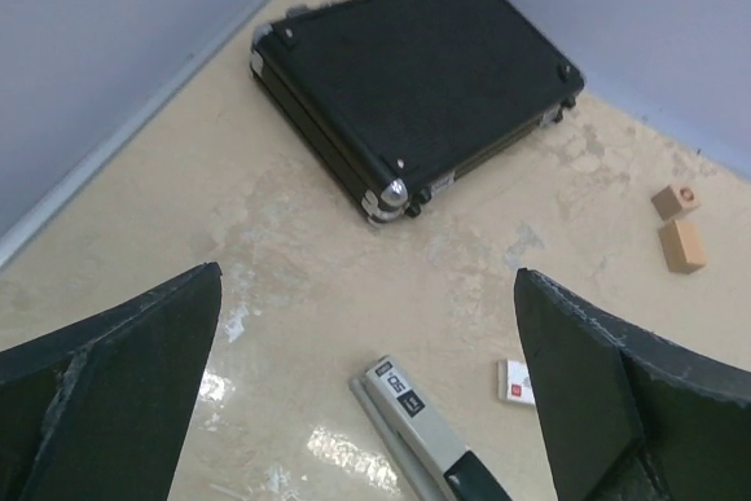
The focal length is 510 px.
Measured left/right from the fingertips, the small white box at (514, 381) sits 4.0 inches right.
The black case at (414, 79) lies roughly 13.4 inches from the fingertips.
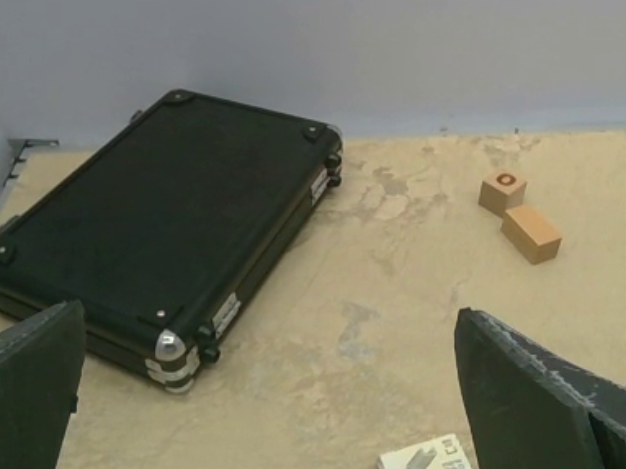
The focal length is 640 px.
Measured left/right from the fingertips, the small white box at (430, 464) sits 3.5 inches right.
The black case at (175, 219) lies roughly 15.5 inches from the fingertips.
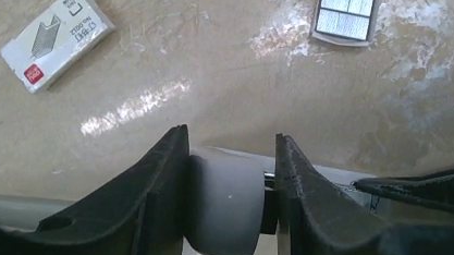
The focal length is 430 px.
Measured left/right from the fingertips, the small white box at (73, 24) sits 3.4 inches left.
